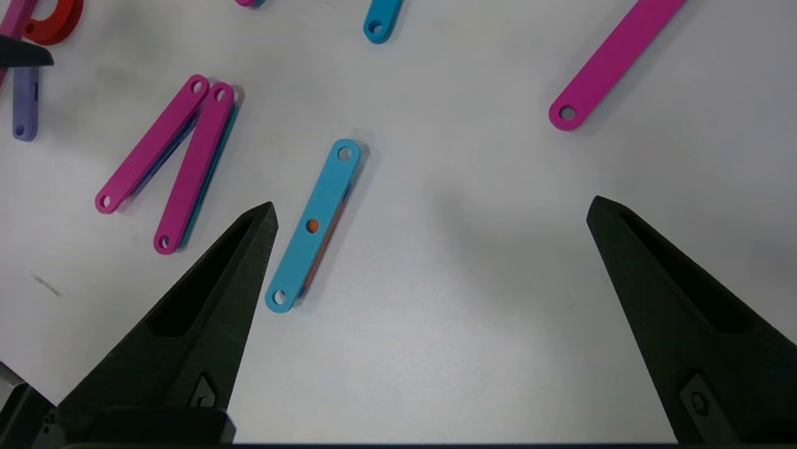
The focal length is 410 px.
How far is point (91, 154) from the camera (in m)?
0.325
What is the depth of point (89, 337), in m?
0.309
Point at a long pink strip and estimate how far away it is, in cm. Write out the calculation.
Pixel: (139, 163)
Edges: (100, 212), (205, 79)
Size in the image = √((205 − 100)² + (212 − 79)²) = 169 px
Physical size ≈ 12.8 cm
Depth = focal length × physical size ÷ size in the image = 410 × 12.8 ÷ 169 = 31.1 cm
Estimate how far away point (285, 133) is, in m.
0.282
